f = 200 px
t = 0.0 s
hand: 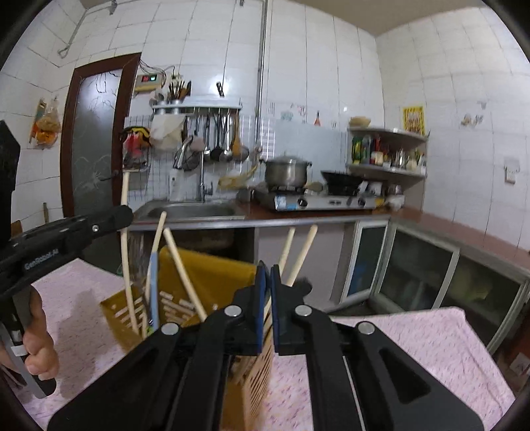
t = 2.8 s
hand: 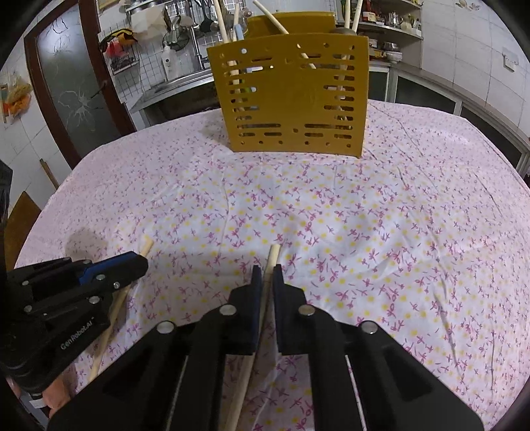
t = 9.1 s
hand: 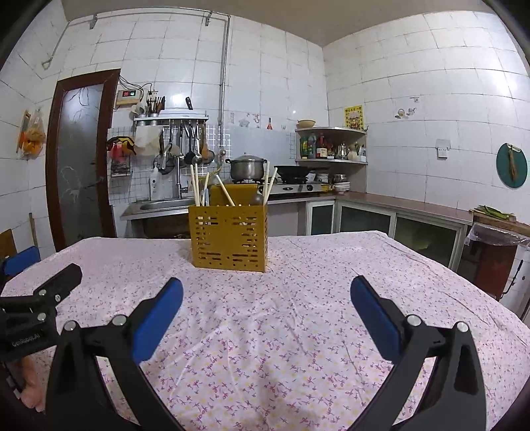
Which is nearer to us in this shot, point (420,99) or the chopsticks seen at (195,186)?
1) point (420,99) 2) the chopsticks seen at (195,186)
2)
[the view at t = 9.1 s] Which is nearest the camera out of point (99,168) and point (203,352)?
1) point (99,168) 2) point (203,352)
2)
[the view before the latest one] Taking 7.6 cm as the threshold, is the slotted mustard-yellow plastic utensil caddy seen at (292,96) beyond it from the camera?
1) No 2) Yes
2)
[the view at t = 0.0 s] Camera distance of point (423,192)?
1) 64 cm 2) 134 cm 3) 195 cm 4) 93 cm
2)
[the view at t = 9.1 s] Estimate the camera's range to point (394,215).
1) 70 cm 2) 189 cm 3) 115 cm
3)
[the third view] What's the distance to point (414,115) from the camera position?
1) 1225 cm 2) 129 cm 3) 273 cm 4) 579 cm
2)
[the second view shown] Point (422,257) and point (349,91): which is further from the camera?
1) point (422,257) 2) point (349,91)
2)
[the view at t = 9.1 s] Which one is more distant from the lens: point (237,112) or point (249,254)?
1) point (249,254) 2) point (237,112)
2)
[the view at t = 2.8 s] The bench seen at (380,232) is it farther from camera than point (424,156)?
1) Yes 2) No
2)
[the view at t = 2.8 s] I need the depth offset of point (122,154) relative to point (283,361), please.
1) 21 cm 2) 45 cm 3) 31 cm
1)
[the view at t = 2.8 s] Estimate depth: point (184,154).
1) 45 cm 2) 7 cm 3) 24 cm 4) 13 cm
3)
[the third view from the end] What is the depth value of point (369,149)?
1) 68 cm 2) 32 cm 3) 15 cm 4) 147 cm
4)
